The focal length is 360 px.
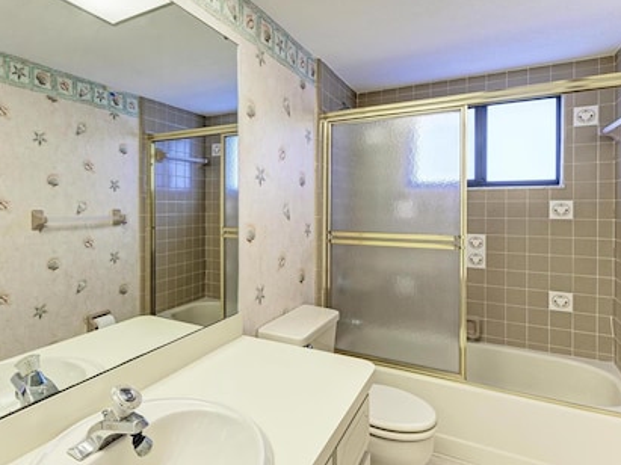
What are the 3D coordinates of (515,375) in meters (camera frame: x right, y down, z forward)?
(1.28, 0.89, 2.57)

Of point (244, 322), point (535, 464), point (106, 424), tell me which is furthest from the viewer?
point (535, 464)

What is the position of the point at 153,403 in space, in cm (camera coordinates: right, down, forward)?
(-39, 42, 89)

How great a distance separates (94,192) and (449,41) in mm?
2001

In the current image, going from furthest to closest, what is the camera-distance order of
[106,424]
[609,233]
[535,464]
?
[609,233]
[535,464]
[106,424]

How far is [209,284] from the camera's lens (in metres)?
1.37

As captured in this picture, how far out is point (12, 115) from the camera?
2.27ft

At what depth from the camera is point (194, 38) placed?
1223 millimetres

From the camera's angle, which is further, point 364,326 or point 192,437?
point 364,326

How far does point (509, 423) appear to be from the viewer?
193 cm

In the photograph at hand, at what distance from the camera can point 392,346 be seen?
85.6 inches

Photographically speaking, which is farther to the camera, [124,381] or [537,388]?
[537,388]

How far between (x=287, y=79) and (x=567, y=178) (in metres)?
1.87

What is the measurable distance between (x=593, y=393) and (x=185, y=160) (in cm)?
260

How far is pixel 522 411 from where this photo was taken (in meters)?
1.91

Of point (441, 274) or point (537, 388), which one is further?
point (537, 388)

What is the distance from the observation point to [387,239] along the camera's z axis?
2111 millimetres

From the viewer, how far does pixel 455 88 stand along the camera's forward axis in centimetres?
267

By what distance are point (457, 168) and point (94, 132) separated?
1.68 meters

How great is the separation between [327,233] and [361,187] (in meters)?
0.35

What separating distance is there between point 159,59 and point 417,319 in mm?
1792

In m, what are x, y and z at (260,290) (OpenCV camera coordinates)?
(-0.24, 0.26, 1.69)

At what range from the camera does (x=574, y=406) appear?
1875mm
